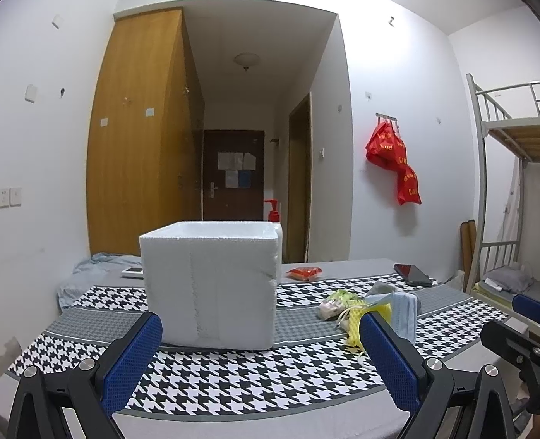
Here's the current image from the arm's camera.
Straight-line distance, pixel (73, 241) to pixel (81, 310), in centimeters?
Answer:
The actual distance between pixel (73, 241) and pixel (81, 310) is close to 118.9 cm.
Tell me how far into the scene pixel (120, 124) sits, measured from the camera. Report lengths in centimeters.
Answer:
From the viewpoint of this photo, pixel (120, 124) is 130.9 cm away.
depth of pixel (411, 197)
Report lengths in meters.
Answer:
In this image, the depth of pixel (411, 197) is roughly 1.532 m.
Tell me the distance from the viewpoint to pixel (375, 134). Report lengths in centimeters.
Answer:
The camera is separated from pixel (375, 134) by 146.4 cm.
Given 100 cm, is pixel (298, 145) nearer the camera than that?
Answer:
no
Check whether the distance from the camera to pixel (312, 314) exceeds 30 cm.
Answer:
yes
